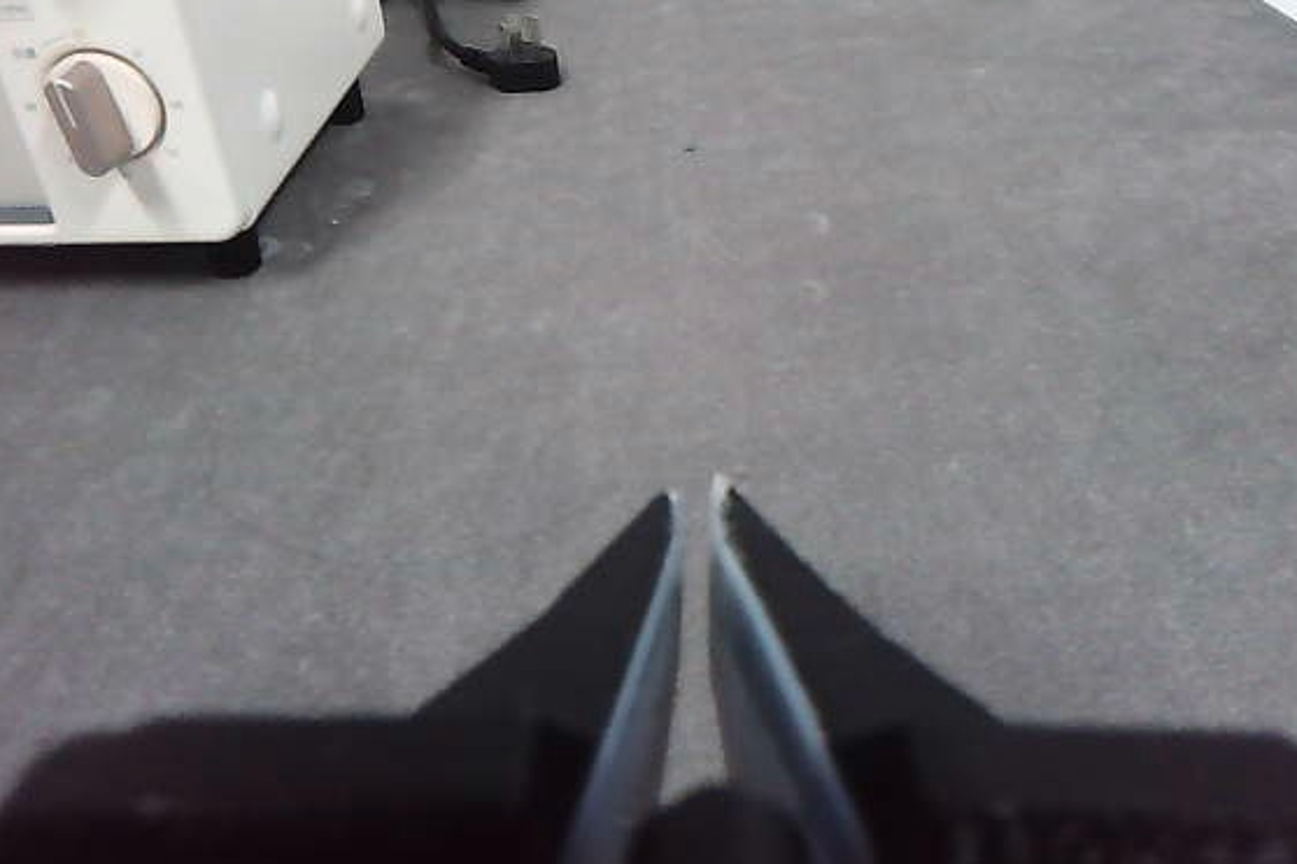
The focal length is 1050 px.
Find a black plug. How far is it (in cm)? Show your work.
Pixel: (518, 66)
Endpoints: (487, 54), (555, 54)
Span in pixels = 555 - 487 = 68 px
Real span ≈ 3.6 cm
Distance from the camera = focal length × real span / span in pixels = 1050 × 3.6 / 68 = 55.6 cm
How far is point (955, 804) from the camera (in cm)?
5.3
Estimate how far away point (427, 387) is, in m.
0.346
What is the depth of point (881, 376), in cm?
35.2
